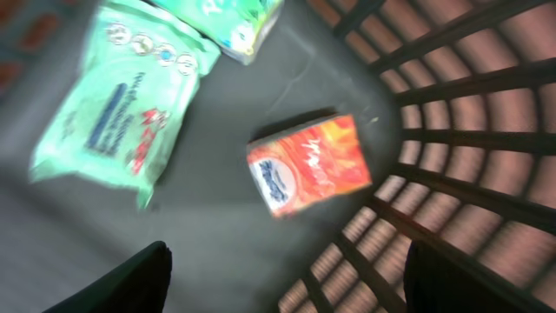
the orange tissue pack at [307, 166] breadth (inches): 2
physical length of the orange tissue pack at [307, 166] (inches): 3
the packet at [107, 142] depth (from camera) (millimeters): 173
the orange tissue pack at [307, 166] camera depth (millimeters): 185
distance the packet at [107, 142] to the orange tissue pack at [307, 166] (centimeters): 13
